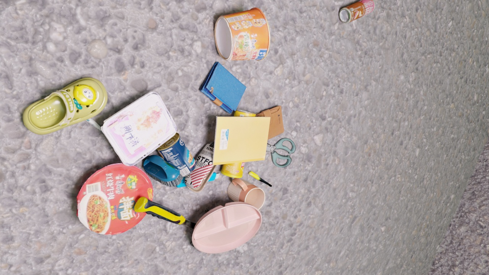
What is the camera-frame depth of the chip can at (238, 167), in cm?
111.5
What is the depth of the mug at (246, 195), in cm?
114.9
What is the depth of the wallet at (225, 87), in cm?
105.9
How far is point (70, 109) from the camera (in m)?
0.76
